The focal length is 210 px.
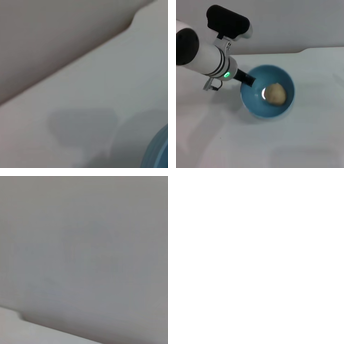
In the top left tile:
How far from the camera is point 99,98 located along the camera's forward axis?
0.33m

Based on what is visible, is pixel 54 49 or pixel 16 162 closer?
pixel 16 162

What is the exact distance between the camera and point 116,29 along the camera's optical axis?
1.488 ft

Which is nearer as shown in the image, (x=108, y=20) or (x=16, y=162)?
(x=16, y=162)

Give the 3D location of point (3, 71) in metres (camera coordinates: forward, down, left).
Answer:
(0.346, -0.020, 0.129)

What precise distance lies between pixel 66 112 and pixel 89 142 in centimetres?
5.7

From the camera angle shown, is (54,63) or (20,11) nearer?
(20,11)

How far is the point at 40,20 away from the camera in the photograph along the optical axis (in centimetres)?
31.4

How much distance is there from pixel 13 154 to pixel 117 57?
0.23 m

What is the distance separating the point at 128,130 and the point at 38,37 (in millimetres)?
197

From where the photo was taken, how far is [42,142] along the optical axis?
0.993 ft

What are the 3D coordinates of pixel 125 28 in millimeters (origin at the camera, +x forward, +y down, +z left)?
(471, -123, -92)

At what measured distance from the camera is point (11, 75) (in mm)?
362

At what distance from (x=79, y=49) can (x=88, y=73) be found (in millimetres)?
83

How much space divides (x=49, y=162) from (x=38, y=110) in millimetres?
82

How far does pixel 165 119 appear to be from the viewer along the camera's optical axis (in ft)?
1.01

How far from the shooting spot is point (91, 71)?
1.189ft

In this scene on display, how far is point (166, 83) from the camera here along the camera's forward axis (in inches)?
13.41

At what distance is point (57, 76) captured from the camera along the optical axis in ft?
1.19

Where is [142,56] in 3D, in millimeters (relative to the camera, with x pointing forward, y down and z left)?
(372, -47, -102)

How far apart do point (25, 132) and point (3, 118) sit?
45 mm
